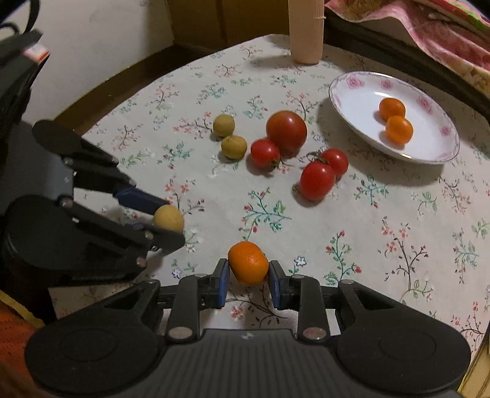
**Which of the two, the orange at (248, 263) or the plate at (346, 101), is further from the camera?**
plate

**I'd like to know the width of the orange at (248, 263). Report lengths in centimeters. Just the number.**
2.2

